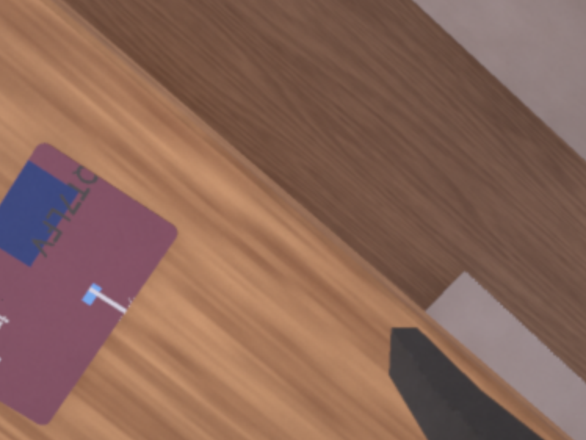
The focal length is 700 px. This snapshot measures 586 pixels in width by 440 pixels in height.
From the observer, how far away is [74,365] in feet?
0.77

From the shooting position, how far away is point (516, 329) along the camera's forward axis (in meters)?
0.89

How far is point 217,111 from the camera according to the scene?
99.2 cm

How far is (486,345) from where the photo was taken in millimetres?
916

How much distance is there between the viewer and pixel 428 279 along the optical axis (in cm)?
108.5

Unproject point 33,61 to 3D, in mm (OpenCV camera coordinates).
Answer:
(-82, -50, 210)

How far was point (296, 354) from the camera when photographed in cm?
24.2

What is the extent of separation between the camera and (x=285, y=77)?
3.247 feet

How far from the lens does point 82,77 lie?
21.2 cm

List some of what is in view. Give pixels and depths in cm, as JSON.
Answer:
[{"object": "card", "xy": [44, 285], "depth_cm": 22.7}]
